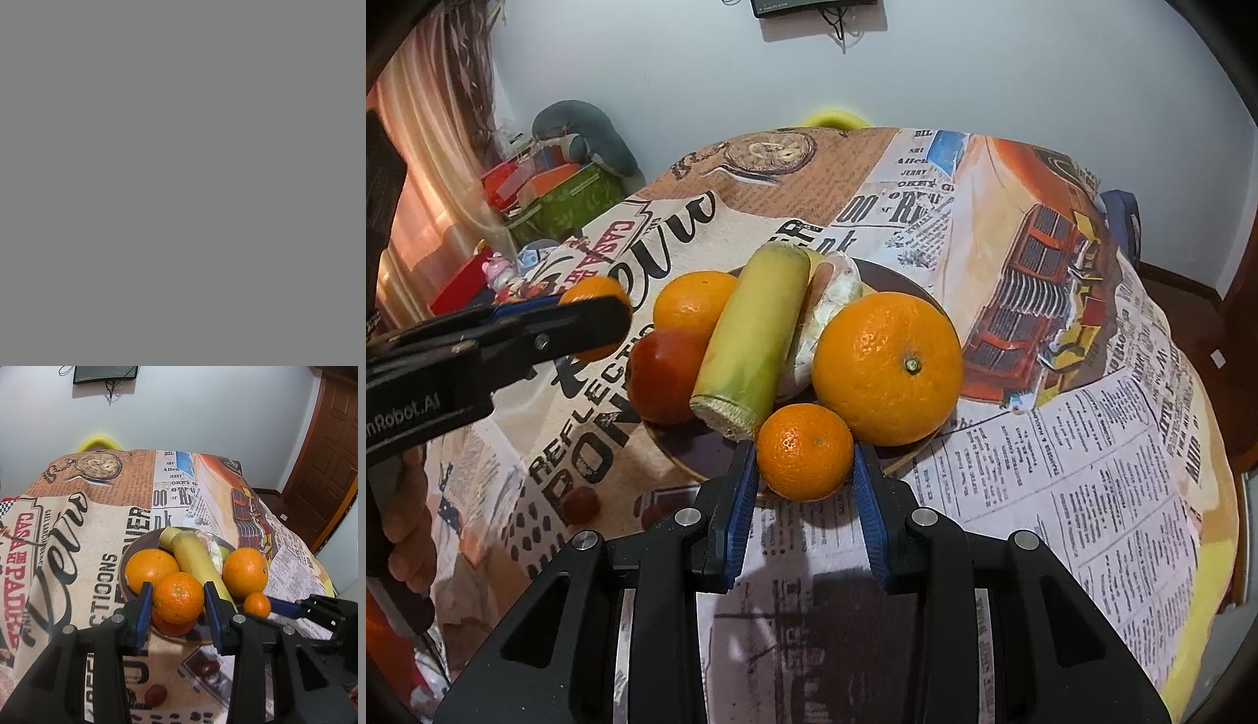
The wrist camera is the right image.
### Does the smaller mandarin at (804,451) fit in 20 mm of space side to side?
no

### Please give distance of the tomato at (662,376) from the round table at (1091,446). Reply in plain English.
approx 227 mm

